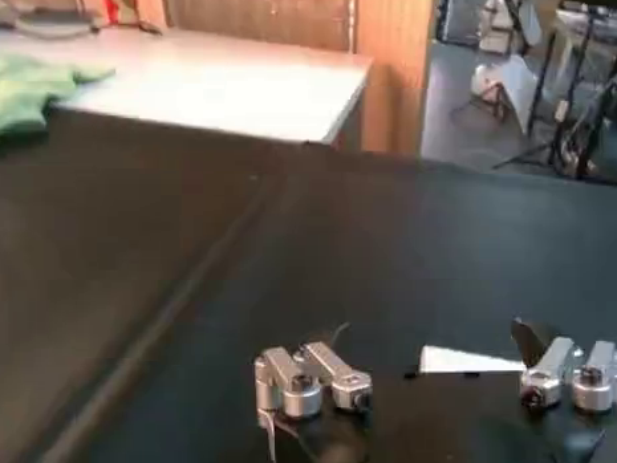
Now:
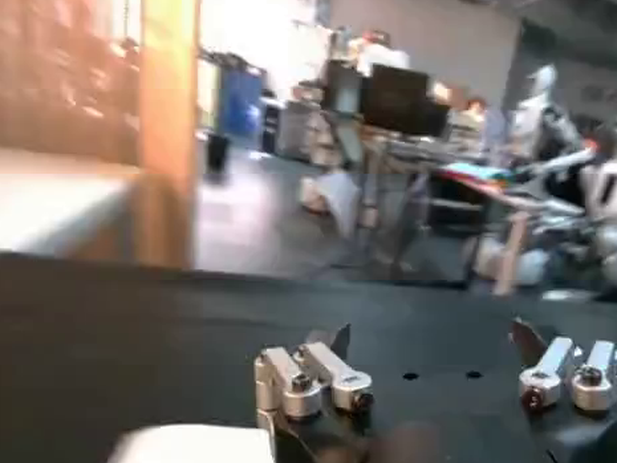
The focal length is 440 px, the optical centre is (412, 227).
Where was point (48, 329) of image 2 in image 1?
[380, 221]
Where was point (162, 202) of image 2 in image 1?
[386, 90]
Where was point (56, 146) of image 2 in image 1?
[291, 36]
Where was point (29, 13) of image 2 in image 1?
out of view
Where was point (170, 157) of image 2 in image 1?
[397, 44]
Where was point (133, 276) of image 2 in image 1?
[422, 170]
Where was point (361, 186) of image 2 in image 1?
[540, 74]
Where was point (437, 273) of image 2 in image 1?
out of view
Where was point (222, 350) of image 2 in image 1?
[543, 259]
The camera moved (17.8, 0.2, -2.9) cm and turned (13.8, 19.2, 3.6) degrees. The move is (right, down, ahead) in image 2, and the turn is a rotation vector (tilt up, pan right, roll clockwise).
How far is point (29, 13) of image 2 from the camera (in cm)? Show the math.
Same point in image 1: out of view, so can't triangulate
Estimated depth ≈ 105.4 cm
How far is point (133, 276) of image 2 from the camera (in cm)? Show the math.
Same point in image 1: (422, 170)
Lens distortion: small
Without the rotation = (422, 170) rotated by (-13.8, -19.2, -3.6) degrees = (269, 282)
Shift in x = 269 − 133 = 136 px
Pixels from centre = 269 − 412 = -143 px
Depth = (focal length × move right − pixels from centre × move ahead) / shift = (440 × 17.8 − (-143) × (-2.9)) / 136 = (7832 − 414.7) / 136 = 7417.3 / 136 = 54.5 cm
